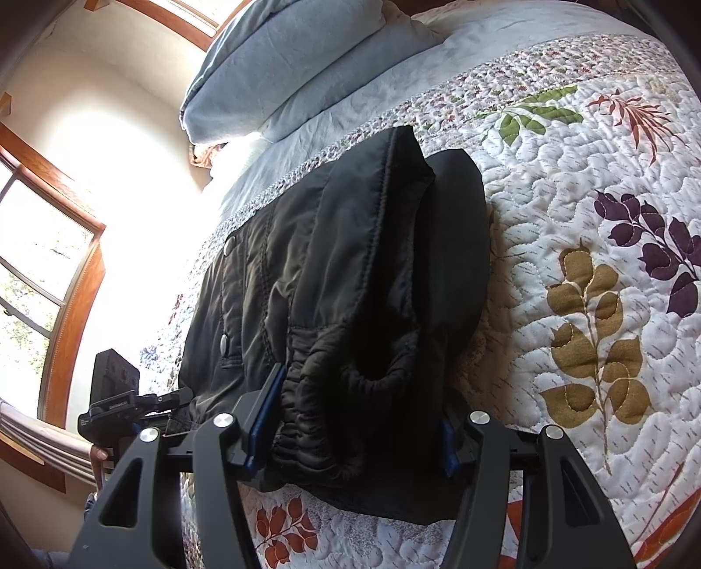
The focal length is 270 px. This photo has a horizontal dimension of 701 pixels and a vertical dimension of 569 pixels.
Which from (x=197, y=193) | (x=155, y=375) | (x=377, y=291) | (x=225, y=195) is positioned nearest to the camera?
(x=377, y=291)

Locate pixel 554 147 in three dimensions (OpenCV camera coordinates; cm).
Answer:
(15.6, -11.5, 13.6)

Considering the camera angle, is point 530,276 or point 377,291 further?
point 530,276

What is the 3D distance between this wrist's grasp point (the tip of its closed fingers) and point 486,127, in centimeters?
25.1

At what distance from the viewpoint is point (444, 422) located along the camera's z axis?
0.255 feet

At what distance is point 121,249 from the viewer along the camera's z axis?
1143 millimetres

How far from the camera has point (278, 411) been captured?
8.9 cm

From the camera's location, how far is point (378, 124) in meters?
0.365

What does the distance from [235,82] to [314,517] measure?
0.863m

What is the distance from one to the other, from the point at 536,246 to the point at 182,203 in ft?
6.533

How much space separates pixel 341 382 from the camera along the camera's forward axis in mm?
79

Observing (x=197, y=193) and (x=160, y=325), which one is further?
(x=197, y=193)

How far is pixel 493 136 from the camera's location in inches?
7.34

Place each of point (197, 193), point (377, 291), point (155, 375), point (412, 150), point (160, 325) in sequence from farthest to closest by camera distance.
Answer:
point (197, 193) > point (160, 325) > point (155, 375) > point (412, 150) > point (377, 291)

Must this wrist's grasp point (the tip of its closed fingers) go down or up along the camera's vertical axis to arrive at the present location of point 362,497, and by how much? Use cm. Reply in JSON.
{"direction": "down", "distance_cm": 4.9}

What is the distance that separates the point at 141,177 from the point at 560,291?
2052 mm

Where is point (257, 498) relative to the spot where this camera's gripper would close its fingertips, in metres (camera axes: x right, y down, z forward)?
(-0.086, 0.147, 0.055)

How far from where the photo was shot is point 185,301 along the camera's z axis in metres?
0.592

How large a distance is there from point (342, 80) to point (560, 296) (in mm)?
697

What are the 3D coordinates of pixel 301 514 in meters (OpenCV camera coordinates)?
(-0.037, 0.161, 0.150)

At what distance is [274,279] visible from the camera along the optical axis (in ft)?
0.417

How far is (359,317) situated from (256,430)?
4.8cm

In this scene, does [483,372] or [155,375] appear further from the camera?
[155,375]

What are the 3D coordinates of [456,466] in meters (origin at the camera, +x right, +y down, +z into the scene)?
(0.030, 0.047, 0.061)

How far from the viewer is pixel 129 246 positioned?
119.1 cm

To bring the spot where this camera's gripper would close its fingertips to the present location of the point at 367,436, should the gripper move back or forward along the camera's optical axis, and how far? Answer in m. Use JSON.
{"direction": "back", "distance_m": 0.046}

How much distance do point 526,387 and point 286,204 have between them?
15.5 centimetres
